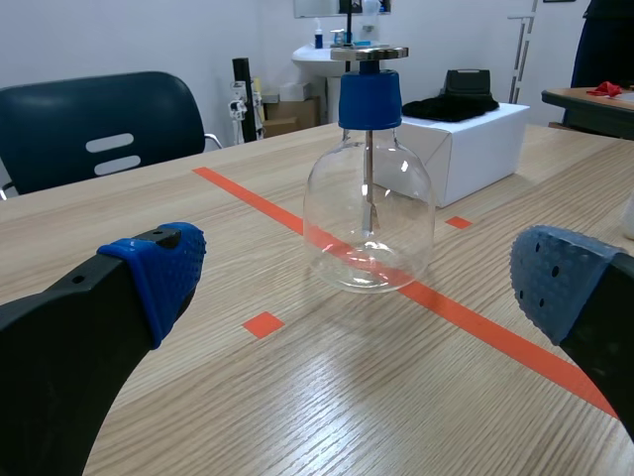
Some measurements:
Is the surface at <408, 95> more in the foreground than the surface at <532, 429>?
no
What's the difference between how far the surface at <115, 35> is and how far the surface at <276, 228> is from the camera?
~1.47 metres
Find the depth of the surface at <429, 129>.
~0.38 metres
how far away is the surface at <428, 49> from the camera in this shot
~2.69 metres
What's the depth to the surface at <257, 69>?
~2.56 metres
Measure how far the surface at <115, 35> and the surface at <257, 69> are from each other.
~0.92 metres
